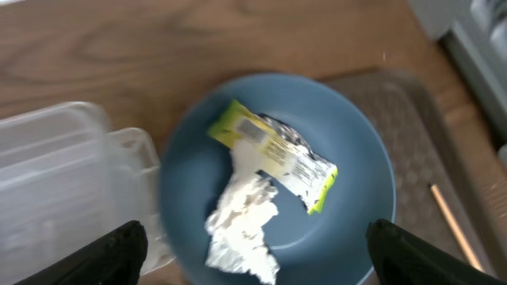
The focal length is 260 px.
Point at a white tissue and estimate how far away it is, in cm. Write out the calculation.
Pixel: (238, 254)
Opposite edges: (211, 213), (277, 212)
Span in pixels = √((277 - 211)² + (213 - 212)²) = 66 px
Physical span ≈ 6.0 cm
Distance from the camera = focal length · physical span / span in pixels = 260 · 6.0 / 66 = 23.6 cm
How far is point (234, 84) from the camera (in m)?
0.246
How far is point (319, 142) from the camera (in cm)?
27.2
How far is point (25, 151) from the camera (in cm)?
25.6
